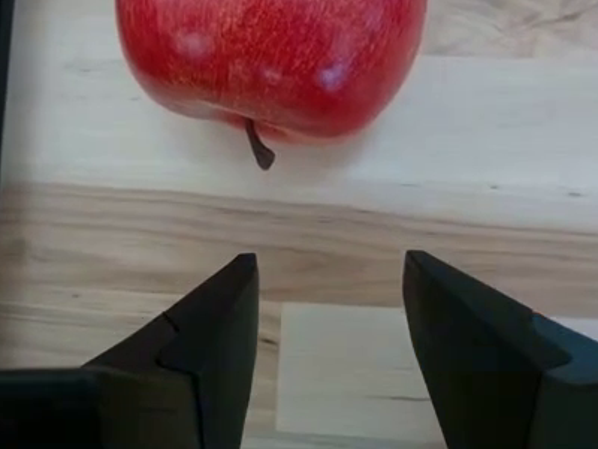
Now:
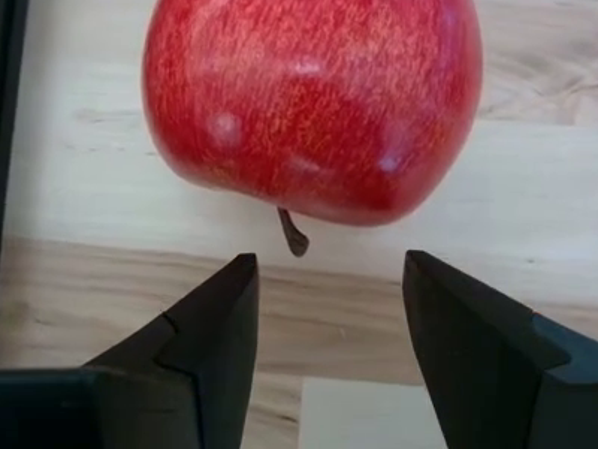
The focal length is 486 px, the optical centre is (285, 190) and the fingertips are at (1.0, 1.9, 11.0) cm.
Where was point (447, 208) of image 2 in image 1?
[411, 139]
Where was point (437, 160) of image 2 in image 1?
[387, 68]
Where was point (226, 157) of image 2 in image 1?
[187, 62]
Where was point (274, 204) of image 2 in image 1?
[238, 116]
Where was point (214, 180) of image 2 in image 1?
[180, 92]
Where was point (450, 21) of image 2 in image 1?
out of view
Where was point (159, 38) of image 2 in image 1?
out of view
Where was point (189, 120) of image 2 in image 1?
[152, 28]
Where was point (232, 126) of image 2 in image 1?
[190, 29]
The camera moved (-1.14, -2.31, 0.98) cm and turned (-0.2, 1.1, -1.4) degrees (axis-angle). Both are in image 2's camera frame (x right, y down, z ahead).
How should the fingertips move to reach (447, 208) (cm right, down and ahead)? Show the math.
In image 1: (411, 139)
Lens distortion: small
Without the rotation = (411, 139) rotated by (0.2, -1.1, 1.4) degrees = (402, 140)
Parallax in y = 140 - 208 = -68 px
Pixels from centre = 140 - 190 = -50 px
Depth = (focal length * move down - pixels from centre * move ahead) / parallax = (486 * (-2.31) - (-50) * 0.98) / (-68) = (-1122.66 - (-49)) / (-68) = -1073.66 / (-68) = 15.8 cm
Right of the camera = (x - centre x) * depth / focal length = (447 - 285) * 15.8 / 486 = 5.3 cm
Down from the camera = (y - centre y) * depth / focal length = (208 - 190) * 15.8 / 486 = 0.6 cm
From the fingertips = (right, down, depth) - fingertips = (5.3, 0.6, 15.8) - (1.0, 1.9, 11.0) = (4.3, -1.3, 4.8) cm
If I closed now, would that point be between the fingertips? no
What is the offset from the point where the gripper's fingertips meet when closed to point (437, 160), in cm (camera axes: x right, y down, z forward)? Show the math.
In image 1: (387, 68)
Lens distortion: small
Without the rotation = (387, 68) rotated by (0.2, -1.1, 1.4) degrees = (380, 69)
Parallax in y = 69 - 160 = -91 px
Pixels from centre = 69 - 190 = -121 px
Depth = (focal length * move down - pixels from centre * move ahead) / parallax = (486 * (-2.31) - (-121) * 0.98) / (-91) = (-1122.66 - (-118.58)) / (-91) = -1004.08 / (-91) = 11.0 cm
Right of the camera = (x - centre x) * depth / focal length = (437 - 285) * 11.0 / 486 = 3.4 cm
Down from the camera = (y - centre y) * depth / focal length = (160 - 190) * 11.0 / 486 = -0.7 cm
From the fingertips = (right, down, depth) - fingertips = (3.4, -0.7, 11.0) - (1.0, 1.9, 11.0) = (2.4, -2.6, 0.0) cm
If I closed now, would that point be between the fingertips? no
